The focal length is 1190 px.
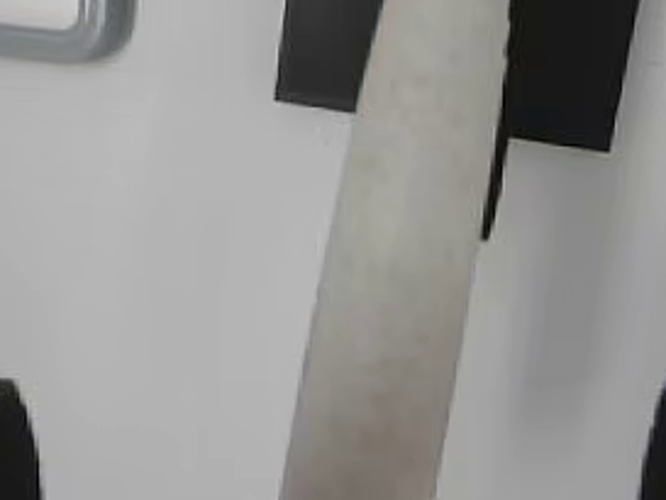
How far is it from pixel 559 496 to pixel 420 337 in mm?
171

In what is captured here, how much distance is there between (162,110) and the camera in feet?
0.93

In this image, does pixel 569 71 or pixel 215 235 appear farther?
pixel 215 235

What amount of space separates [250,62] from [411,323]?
0.495 ft

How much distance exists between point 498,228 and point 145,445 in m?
0.11

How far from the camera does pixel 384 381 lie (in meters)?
0.14

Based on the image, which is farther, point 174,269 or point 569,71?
point 174,269

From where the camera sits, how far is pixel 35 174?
29.2 cm

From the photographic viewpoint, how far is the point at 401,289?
0.14 m

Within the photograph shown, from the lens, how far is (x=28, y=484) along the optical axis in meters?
0.12

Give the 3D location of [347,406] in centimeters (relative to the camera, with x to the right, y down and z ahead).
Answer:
(0.2, 1.9, 14.3)

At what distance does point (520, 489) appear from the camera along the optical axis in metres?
0.30

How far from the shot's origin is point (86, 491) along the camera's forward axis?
1.026ft

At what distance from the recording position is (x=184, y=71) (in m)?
0.28

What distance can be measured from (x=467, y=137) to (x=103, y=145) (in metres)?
0.17

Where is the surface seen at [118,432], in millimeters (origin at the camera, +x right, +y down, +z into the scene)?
(-55, 47, 308)

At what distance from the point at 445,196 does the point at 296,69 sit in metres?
0.14

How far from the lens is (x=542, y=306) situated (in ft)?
0.94

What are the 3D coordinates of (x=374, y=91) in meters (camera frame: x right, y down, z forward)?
(0.005, -0.019, 0.142)

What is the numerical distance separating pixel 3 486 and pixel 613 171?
0.641 ft
